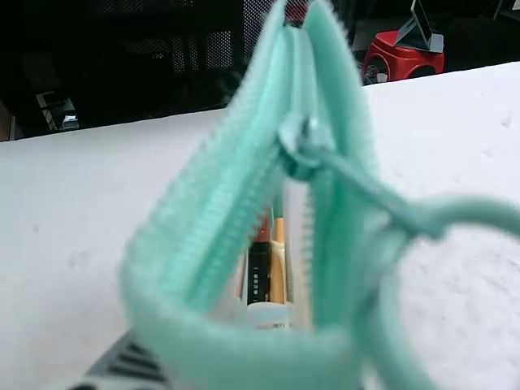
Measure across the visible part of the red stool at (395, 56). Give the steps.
Real span ~ 35.1 cm
Edge pixels: (368, 50), (442, 68)
Span in the image = sqrt((442 - 368)**2 + (68 - 50)**2) = 76 px
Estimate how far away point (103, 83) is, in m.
0.591
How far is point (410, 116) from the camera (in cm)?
49.3
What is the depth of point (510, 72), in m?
0.606
